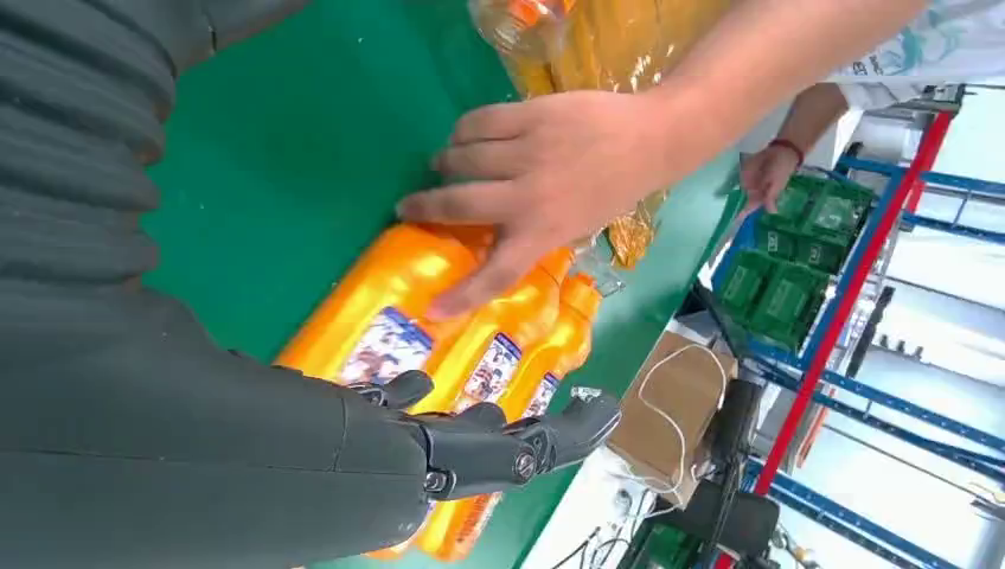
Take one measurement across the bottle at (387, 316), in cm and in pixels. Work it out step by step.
Actual size ≈ 7.2 cm
Edges: (344, 280), (431, 353)
Size in pixels = √((431 − 344)² + (353 − 280)²) = 114 px
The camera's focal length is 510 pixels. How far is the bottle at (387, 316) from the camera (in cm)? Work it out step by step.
Depth = focal length × actual size / size in pixels = 510 × 7.2 / 114 = 32.2 cm
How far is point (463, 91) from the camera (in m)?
0.350
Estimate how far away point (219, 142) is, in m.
0.247
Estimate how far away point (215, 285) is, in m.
0.269
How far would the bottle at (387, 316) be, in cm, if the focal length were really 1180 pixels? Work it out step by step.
Depth = focal length × actual size / size in pixels = 1180 × 7.2 / 114 = 74.5 cm
